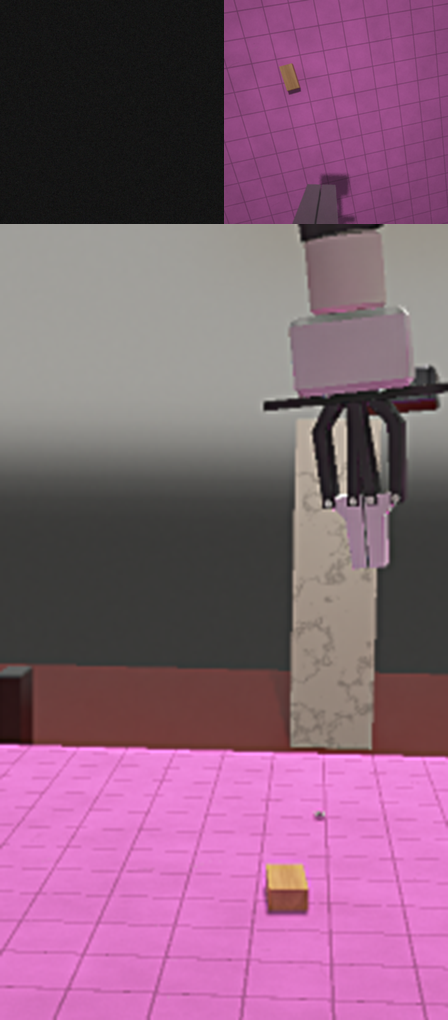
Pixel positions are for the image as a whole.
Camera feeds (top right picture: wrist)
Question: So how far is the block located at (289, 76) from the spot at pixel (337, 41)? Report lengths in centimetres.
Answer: My estimate is 13.5 centimetres.

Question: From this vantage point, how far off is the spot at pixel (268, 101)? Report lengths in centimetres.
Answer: About 33.9 centimetres.

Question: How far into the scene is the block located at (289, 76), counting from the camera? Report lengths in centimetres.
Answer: I'd estimate 31.9 centimetres.

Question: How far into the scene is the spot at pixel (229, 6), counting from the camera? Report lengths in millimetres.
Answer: 304 millimetres or so.

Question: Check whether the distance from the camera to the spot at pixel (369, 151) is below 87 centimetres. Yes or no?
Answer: Yes

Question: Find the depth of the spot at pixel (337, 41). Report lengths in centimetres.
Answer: Around 33.3 centimetres.

